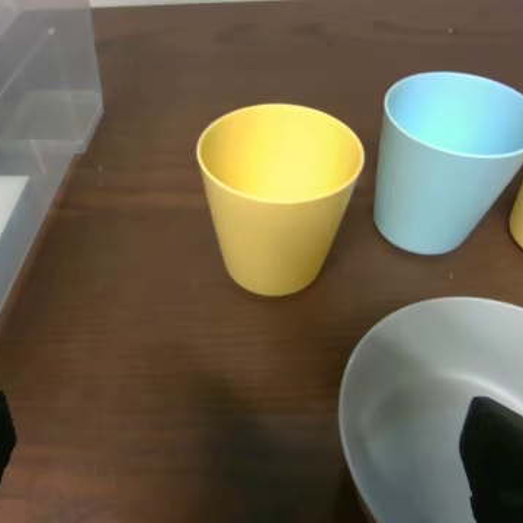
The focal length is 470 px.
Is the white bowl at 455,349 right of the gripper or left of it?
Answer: Right
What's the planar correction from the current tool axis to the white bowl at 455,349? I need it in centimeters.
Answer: 10.4 cm to the right, 5.7 cm down
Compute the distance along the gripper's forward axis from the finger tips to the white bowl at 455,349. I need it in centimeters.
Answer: 10.9 cm
